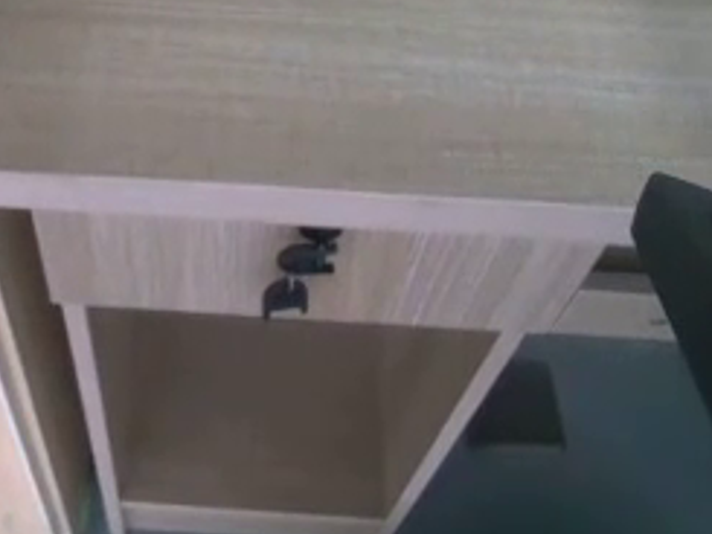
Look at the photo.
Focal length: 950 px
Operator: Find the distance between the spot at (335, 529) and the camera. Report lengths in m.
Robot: 0.972m
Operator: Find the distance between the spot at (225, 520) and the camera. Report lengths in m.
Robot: 0.948m
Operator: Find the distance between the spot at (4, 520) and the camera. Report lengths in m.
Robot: 0.840m
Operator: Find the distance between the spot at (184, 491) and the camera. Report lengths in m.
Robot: 0.916m
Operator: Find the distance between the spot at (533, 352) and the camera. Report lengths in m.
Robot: 1.215m
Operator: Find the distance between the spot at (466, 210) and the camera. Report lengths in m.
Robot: 0.439m
